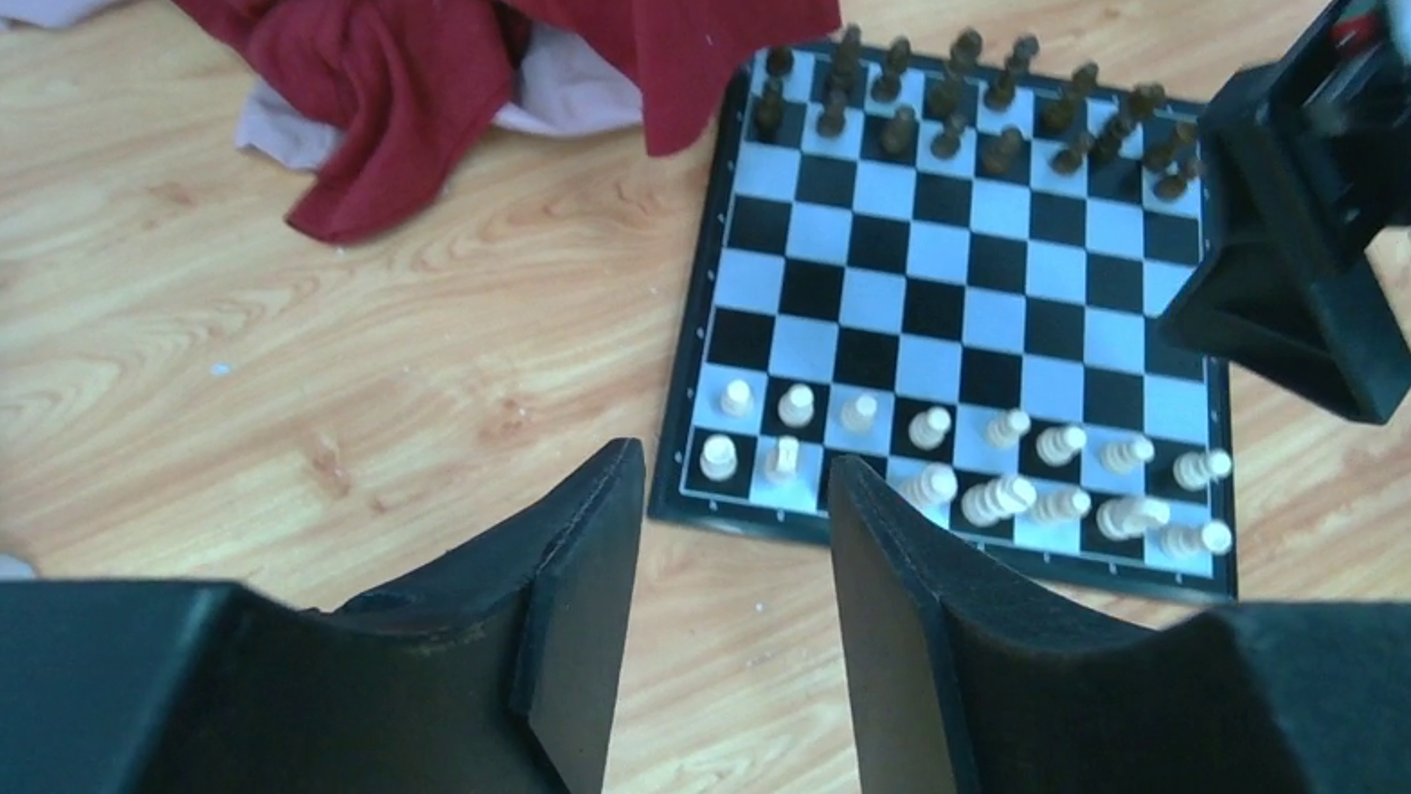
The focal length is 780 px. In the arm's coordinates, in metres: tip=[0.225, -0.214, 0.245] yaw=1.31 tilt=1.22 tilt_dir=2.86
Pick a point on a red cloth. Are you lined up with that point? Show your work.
Red cloth: at (377, 18)
Where the gripper would land if lowered straight down: (713, 574)
Offset right in the image ≈ -0.159 m
Offset up in the image ≈ 0.229 m
Image right, in the arm's axes = (cos(yaw), sin(yaw)) = (cos(1.31), sin(1.31)) = (0.258, 0.966)
Image up, in the arm's axes = (-sin(yaw), cos(yaw)) = (-0.966, 0.258)
Move = offset right · image right + offset up · image up = -0.159 · (0.258, 0.966) + 0.229 · (-0.966, 0.258) = (-0.262, -0.095) m
New position = tip + move = (0.225, -0.214) + (-0.262, -0.095) = (-0.037, -0.309) m
Length of the move = √((-0.262)² + (-0.095)²) = 0.279 m
Lined up (within 0.02 m)? 0.279 ≥ 0.02, so no
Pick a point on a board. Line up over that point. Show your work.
Board: at (922, 281)
Where the gripper would land if lowered straight down: (713, 574)
Offset right in the image ≈ 0.103 m
Offset up in the image ≈ 0.148 m
Image right, in the arm's axes = (cos(yaw), sin(yaw)) = (cos(1.31), sin(1.31)) = (0.258, 0.966)
Image up, in the arm's axes = (-sin(yaw), cos(yaw)) = (-0.966, 0.258)
Move = offset right · image right + offset up · image up = 0.103 · (0.258, 0.966) + 0.148 · (-0.966, 0.258) = (-0.116, 0.138) m
New position = tip + move = (0.225, -0.214) + (-0.116, 0.138) = (0.109, -0.076) m
Length of the move = √((-0.116)² + 0.138²) = 0.180 m
Lined up before the move (within 0.02 m)? 0.180 ≥ 0.02, so no
